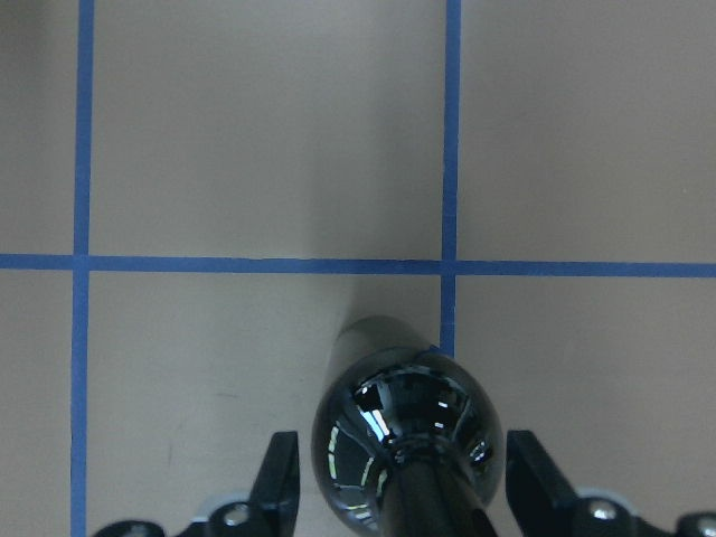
### Compute the depth of the point at (575,465) in camera coordinates.
Roughly 0.350 m from the viewpoint.

### Next: the point at (413,411) or the point at (676,241), which is closer to the camera?
Closer: the point at (413,411)

### Please compute the straight-line distance between the point at (519,53) and the point at (517,397).
Estimated: 0.231 m.

### How much distance separates the camera from the point at (519,53)?
0.346 m, roughly.

### quick q: the point at (517,397) under 0.8 m from the cam?
Yes.

### I want to know how far the point at (208,352) is from the point at (575,465).
My estimate is 0.257 m.

### From the viewpoint of this shot, is the point at (208,352) under 0.1 m away?
No.

